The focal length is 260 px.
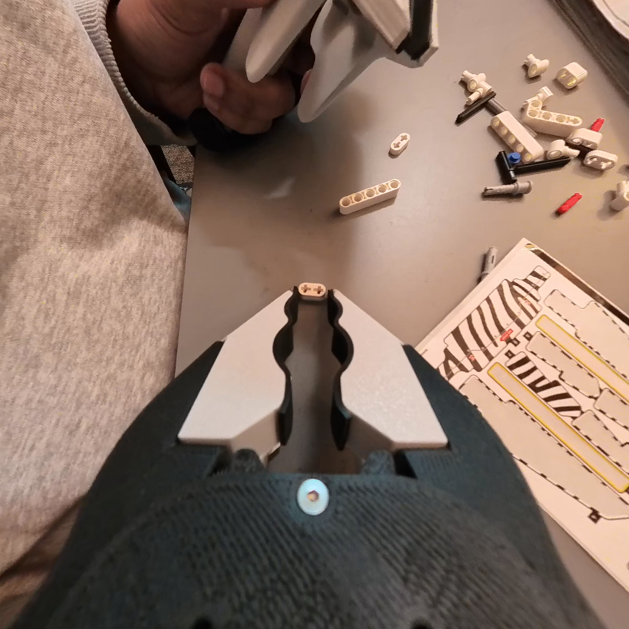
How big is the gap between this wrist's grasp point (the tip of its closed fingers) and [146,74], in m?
0.159

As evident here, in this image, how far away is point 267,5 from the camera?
0.104 m

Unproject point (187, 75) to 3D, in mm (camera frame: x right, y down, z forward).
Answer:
(-74, -139, 154)

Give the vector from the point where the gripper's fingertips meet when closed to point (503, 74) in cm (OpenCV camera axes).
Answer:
(13.3, -15.4, 3.3)

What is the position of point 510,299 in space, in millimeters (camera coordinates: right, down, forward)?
(106, -8, 143)

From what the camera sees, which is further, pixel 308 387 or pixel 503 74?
pixel 503 74

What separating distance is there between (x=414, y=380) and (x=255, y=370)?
49 millimetres

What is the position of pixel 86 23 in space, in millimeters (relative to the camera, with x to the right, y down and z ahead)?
(-117, -150, 136)

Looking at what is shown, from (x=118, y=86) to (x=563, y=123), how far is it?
0.869 feet

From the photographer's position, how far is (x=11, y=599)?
143 millimetres

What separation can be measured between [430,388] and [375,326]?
0.033 m

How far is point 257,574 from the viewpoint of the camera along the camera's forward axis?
1.61 inches

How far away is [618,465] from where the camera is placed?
0.122 m

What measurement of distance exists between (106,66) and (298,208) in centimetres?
12.4

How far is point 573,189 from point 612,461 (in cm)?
14.9

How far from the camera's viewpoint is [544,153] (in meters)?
0.167

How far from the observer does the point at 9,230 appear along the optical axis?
12.0cm

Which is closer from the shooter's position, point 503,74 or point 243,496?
point 243,496

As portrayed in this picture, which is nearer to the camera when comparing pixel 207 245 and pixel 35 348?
pixel 35 348

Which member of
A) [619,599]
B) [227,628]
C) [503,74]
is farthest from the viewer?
[503,74]

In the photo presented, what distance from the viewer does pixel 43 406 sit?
0.421 ft

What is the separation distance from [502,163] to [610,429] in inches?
6.13

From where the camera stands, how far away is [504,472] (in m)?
0.058

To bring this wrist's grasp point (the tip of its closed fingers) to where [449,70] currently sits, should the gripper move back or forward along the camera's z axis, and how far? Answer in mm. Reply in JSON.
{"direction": "forward", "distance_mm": 38}

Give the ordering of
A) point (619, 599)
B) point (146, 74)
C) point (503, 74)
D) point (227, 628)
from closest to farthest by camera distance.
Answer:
point (227, 628) < point (619, 599) < point (146, 74) < point (503, 74)

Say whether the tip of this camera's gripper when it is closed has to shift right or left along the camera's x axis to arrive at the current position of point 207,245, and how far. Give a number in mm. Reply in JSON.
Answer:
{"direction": "left", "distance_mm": 69}

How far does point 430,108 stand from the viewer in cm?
18.4
